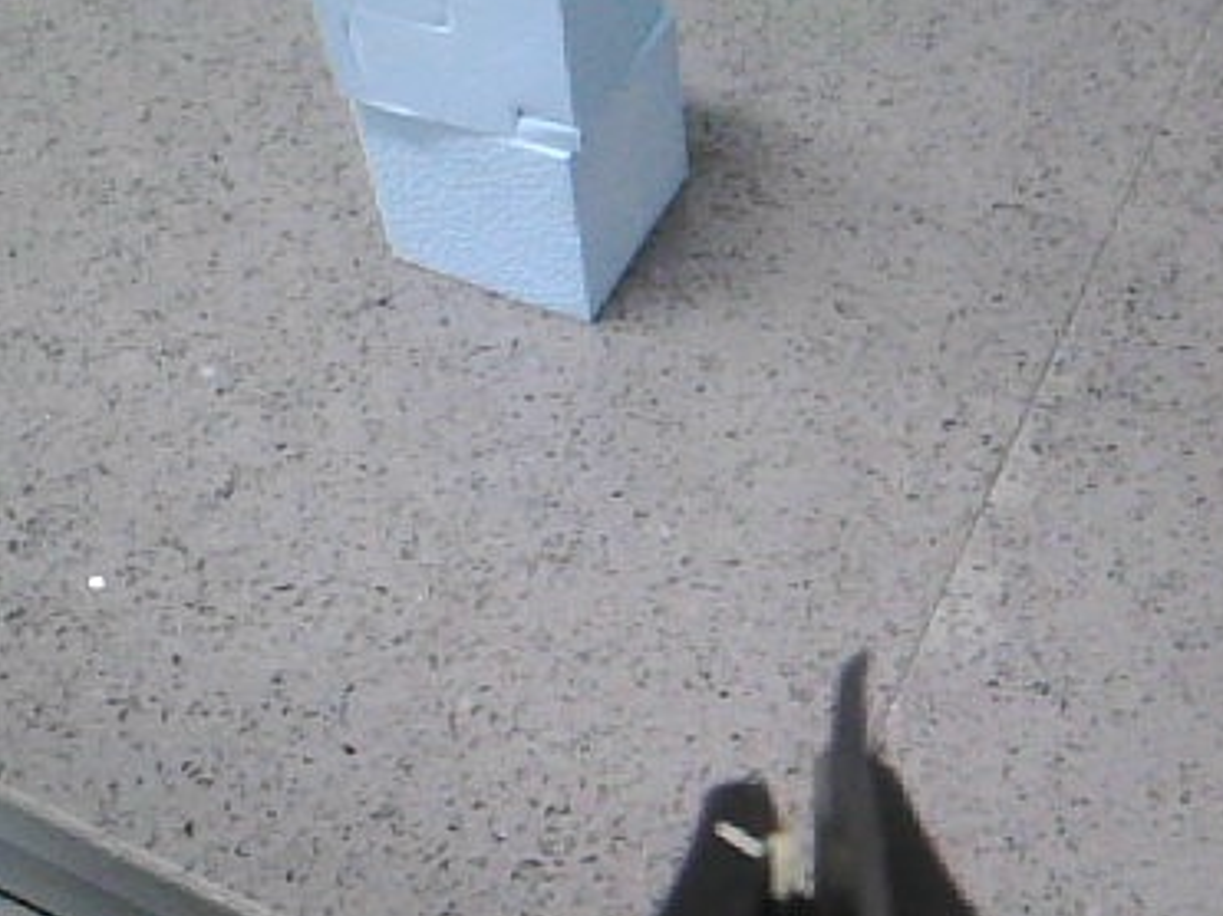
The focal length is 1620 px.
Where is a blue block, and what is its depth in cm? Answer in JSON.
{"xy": [542, 212], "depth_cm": 39.4}
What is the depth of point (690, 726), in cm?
35.5
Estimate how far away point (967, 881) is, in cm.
33.5
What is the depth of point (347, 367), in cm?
41.2
